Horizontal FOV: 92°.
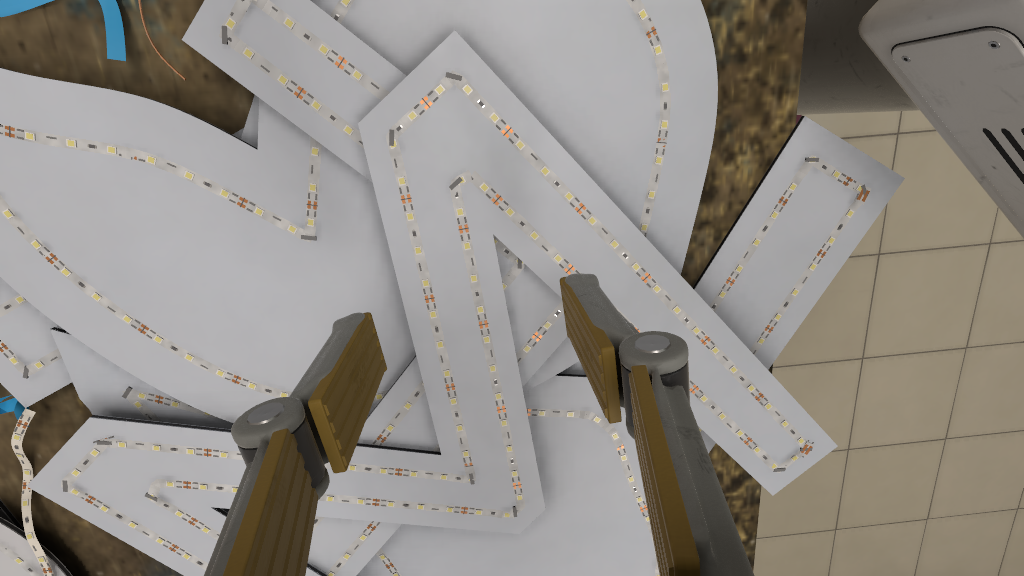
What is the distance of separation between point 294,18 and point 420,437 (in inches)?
8.39

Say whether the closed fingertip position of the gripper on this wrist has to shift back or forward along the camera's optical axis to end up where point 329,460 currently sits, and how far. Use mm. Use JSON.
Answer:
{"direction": "back", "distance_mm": 35}

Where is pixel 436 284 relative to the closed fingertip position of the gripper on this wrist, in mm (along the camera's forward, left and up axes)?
(77, 24, 21)

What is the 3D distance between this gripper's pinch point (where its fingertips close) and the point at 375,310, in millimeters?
104

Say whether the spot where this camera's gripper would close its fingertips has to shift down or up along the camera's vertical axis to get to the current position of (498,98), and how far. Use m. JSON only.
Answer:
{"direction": "up", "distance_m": 0.105}

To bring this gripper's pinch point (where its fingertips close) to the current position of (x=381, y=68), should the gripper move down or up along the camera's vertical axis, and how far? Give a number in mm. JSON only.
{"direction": "up", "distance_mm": 117}

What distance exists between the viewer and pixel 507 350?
26.1 centimetres

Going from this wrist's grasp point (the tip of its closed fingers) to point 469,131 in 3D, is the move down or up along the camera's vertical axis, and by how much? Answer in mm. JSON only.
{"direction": "up", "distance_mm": 91}

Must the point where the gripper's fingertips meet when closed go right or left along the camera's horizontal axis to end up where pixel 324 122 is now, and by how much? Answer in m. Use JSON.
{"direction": "left", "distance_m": 0.071}

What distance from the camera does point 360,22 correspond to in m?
0.22

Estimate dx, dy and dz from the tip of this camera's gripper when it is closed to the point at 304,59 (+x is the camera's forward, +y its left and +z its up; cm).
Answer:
(4.7, 7.7, 12.0)

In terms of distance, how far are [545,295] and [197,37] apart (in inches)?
7.62

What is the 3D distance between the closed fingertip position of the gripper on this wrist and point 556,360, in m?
0.11

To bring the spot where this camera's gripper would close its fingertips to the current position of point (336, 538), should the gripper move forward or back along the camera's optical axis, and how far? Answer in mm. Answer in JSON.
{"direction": "forward", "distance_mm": 121}

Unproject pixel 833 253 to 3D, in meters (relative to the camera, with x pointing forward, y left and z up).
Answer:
(0.280, -0.181, 0.019)

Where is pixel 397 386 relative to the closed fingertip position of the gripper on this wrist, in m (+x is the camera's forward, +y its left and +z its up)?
(0.096, 0.047, -0.034)

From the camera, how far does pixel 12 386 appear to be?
0.875 feet

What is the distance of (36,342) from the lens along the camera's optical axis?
0.855ft

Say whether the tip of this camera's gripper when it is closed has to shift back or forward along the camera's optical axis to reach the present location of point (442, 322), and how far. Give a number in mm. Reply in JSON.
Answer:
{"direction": "forward", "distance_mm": 83}
